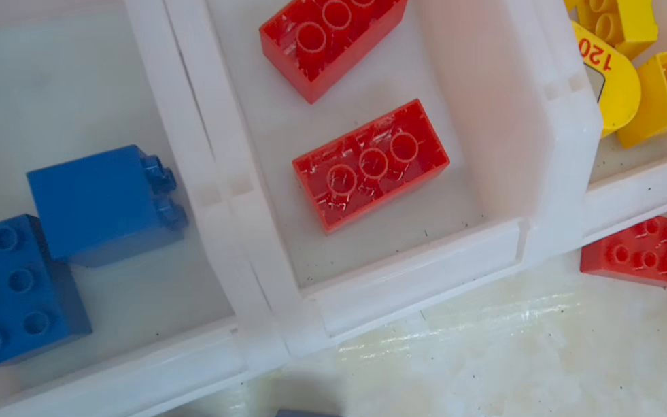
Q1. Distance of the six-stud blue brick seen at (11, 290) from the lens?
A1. Roughly 19.1 cm.

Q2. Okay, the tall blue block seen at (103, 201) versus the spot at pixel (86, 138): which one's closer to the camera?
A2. The tall blue block seen at (103, 201).

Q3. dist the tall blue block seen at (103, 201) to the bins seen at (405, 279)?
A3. Roughly 11.6 cm.

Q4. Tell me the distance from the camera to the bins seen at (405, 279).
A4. Roughly 17.8 cm.

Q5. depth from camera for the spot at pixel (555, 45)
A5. Roughly 15.8 cm.

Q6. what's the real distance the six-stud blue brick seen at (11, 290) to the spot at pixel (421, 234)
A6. Roughly 16.4 cm.

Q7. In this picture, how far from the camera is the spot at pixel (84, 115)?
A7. Roughly 22.9 cm.

